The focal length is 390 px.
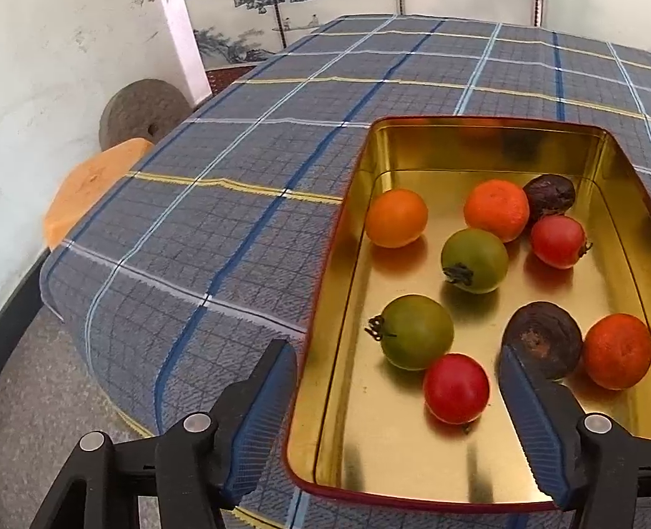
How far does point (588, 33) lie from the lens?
2.182 ft

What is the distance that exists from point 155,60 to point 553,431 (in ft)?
6.125

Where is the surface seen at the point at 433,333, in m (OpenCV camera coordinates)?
(0.047, 0.031, 0.163)

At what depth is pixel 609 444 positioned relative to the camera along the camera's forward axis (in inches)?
2.25

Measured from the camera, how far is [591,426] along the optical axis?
0.064 meters

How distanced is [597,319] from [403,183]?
16.4 centimetres

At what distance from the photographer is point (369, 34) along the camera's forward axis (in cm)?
55.8

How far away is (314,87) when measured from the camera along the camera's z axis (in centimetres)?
43.2

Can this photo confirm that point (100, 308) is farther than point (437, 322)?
Yes

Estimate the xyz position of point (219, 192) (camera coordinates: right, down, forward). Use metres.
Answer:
(-0.092, -0.060, 0.317)

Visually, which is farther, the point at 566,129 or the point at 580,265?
the point at 566,129

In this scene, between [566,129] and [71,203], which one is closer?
[566,129]

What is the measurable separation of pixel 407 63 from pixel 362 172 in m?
0.302

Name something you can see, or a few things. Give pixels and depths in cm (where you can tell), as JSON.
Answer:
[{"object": "table", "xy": [519, 85], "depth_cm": 35.8}, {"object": "scuffed white wall", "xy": [19, 42]}]

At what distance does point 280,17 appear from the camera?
4.088 ft

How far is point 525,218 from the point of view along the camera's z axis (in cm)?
20.3

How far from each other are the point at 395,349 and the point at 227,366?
97mm

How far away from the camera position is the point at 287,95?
0.430m
